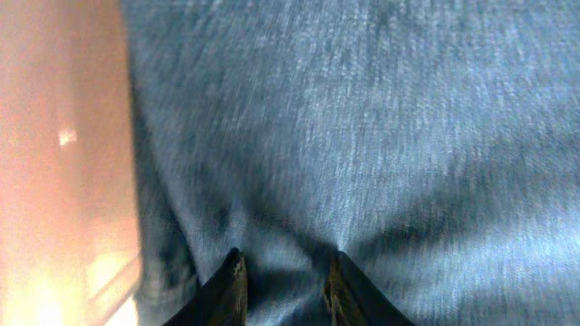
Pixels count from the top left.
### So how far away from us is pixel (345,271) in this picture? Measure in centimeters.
7.7cm

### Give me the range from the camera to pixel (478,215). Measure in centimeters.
10.4cm

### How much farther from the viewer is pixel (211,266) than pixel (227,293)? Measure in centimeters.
3.6cm

